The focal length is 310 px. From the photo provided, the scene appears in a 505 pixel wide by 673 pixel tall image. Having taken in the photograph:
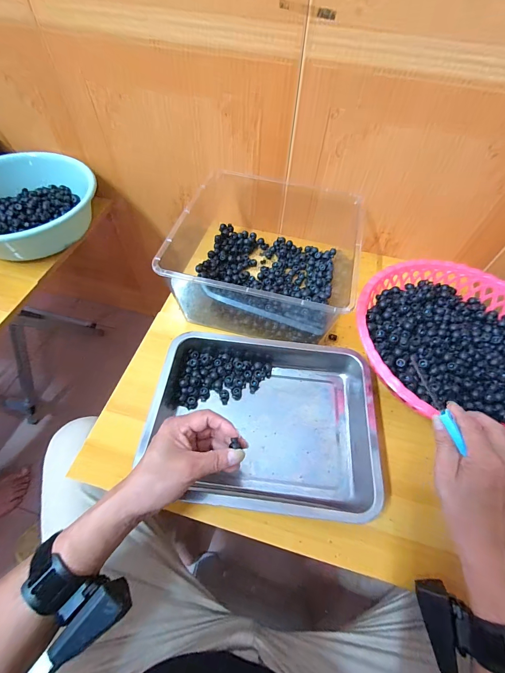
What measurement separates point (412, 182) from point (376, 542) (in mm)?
586

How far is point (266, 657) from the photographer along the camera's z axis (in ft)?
1.175

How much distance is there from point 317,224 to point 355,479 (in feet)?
1.679

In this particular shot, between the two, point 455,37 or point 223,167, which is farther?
point 223,167

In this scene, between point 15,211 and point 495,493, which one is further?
point 15,211

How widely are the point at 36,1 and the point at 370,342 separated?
30.34 inches

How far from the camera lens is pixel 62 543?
0.947 feet

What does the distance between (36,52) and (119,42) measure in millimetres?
177

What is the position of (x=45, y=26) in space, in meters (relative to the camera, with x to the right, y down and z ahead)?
(-0.357, -0.536, 0.528)

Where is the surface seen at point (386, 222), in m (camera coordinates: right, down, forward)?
(0.276, -0.236, 0.631)

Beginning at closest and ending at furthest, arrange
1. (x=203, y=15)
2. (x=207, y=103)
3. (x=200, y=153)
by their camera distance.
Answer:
1. (x=203, y=15)
2. (x=207, y=103)
3. (x=200, y=153)

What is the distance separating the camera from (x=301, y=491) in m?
0.418

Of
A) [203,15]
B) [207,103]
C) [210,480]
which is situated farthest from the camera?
[207,103]

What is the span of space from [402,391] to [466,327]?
20.9cm

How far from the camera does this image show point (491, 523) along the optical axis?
11.91 inches

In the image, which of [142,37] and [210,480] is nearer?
[210,480]

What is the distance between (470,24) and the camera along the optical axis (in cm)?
39.4

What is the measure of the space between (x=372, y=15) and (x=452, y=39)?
0.365 feet

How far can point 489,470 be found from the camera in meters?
0.308

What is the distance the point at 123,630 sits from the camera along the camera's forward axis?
1.243 ft

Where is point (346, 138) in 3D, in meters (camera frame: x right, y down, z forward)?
(0.162, -0.342, 0.528)

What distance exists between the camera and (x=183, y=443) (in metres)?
0.328

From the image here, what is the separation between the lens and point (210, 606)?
0.438m
